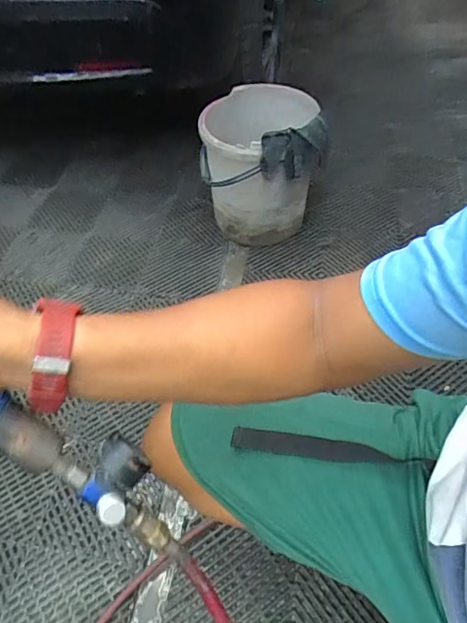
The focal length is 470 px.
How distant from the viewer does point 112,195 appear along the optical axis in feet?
4.88

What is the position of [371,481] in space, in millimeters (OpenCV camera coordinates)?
(145, 179, 496)

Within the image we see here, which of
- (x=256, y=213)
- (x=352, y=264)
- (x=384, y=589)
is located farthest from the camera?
(x=352, y=264)

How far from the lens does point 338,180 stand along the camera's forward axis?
1.45 metres

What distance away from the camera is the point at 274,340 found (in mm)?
357

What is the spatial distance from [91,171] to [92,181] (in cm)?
3.9

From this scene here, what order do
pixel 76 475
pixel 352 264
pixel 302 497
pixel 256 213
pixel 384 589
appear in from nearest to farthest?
1. pixel 76 475
2. pixel 384 589
3. pixel 302 497
4. pixel 256 213
5. pixel 352 264

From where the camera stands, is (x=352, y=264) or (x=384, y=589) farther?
(x=352, y=264)

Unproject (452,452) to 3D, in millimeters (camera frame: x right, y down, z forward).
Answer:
(225, 145, 485)

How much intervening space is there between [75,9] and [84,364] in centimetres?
100.7

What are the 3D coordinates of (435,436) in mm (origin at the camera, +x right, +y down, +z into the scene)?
(228, 141, 533)

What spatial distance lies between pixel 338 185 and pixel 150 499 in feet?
3.45

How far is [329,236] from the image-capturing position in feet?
4.28

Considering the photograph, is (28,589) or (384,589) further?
(28,589)

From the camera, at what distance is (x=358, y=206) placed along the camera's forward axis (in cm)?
137.2

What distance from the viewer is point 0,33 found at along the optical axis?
1142mm

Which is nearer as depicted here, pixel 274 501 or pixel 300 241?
pixel 274 501

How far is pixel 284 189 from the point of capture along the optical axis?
1.15m

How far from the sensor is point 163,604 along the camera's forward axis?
0.76m

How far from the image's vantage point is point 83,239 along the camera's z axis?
132.6 centimetres

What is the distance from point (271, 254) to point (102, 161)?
2.092ft

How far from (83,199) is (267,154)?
0.69m

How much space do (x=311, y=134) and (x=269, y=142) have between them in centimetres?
9.8
